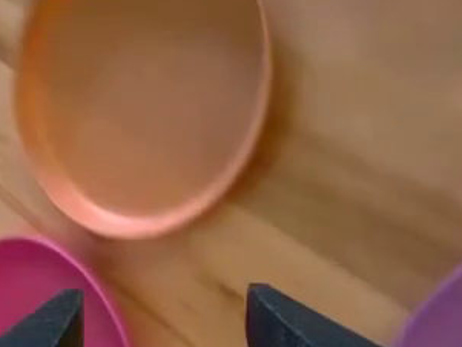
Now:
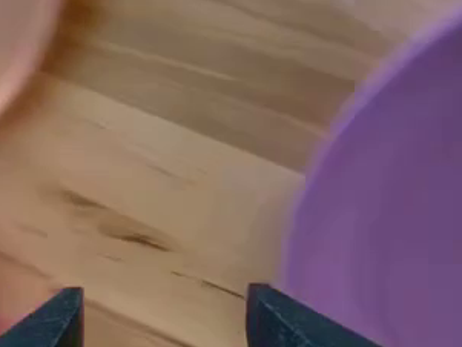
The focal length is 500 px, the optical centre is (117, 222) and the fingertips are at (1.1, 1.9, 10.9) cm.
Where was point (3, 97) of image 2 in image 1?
[194, 210]
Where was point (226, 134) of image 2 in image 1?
[353, 269]
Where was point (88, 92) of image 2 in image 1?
[255, 219]
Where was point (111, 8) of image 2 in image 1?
[283, 166]
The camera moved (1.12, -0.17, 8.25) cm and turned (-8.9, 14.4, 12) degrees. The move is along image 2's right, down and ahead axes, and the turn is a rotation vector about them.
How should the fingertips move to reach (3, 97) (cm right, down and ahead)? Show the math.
In image 1: (194, 210)
Lens distortion: small
With the camera's turn undone = (194, 210) rotated by (8.9, -14.4, -12) degrees = (56, 129)
Parallax in x = 56 - 3 = 53 px
Pixels from centre = 56 - 117 = -61 px
Depth = (focal length × move right - pixels from centre × move ahead) / parallax = (500 × 1.12 - (-61) × 8.25) / 53 = (560 - (-503.25)) / 53 = 1063.25 / 53 = 20.1 cm
Right of the camera = (x - centre x) × depth / focal length = (3 - 117) × 20.1 / 500 = -4.6 cm
Down from the camera = (y - centre y) × depth / focal length = (97 - 222) × 20.1 / 500 = -5.0 cm
Offset = (right, down, depth) - fingertips = (-4.6, -5.0, 20.1) - (1.1, 1.9, 10.9) = (-5.7, -6.9, 9.2) cm
Would closing now pinch that exact spot? no
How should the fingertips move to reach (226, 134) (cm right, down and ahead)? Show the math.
In image 1: (353, 269)
Lens distortion: small
With the camera's turn undone = (353, 269) rotated by (8.9, -14.4, -12) degrees = (211, 157)
Parallax in y = 157 - 134 = 23 px
Pixels from centre = 157 - 222 = -65 px
Depth = (focal length × move down - pixels from centre × move ahead) / parallax = (500 × (-0.17) - (-65) × 8.25) / 23 = (-85 - (-536.25)) / 23 = 451.25 / 23 = 19.6 cm
Right of the camera = (x - centre x) × depth / focal length = (226 - 117) × 19.6 / 500 = 4.3 cm
Down from the camera = (y - centre y) × depth / focal length = (134 - 222) × 19.6 / 500 = -3.4 cm
Offset = (right, down, depth) - fingertips = (4.3, -3.4, 19.6) - (1.1, 1.9, 10.9) = (3.2, -5.3, 8.7) cm
Would closing now pinch that exact spot? no
